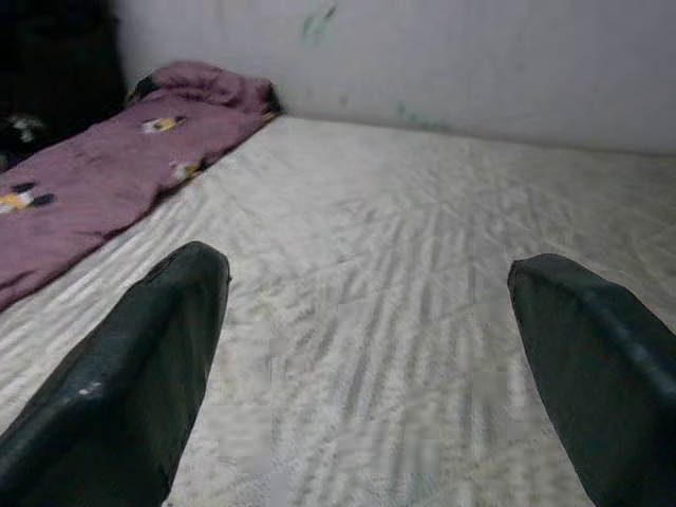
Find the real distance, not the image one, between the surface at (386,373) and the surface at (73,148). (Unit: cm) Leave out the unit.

100.4

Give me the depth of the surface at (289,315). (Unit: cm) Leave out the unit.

65.3

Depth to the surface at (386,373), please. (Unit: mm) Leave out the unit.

566

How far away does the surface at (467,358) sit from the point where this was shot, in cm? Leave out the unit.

59.1

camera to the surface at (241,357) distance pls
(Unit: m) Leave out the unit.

0.584

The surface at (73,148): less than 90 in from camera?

Yes

